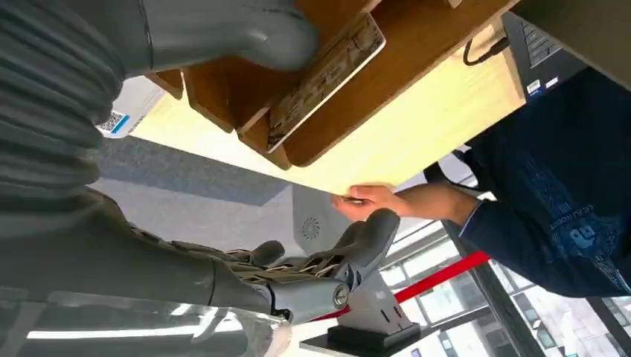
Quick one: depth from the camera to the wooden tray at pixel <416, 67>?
12.7 centimeters

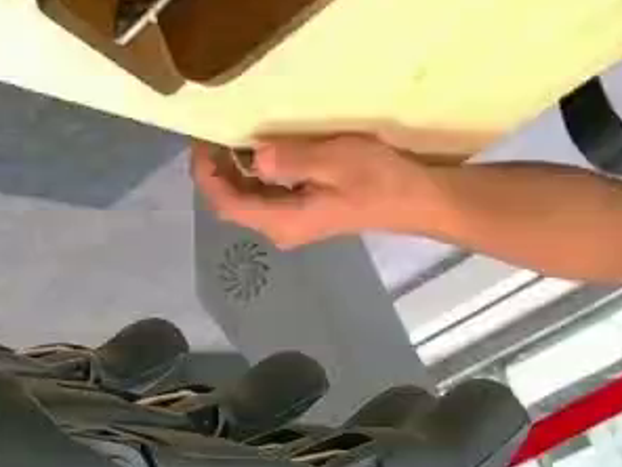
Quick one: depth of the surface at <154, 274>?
264.4 centimeters

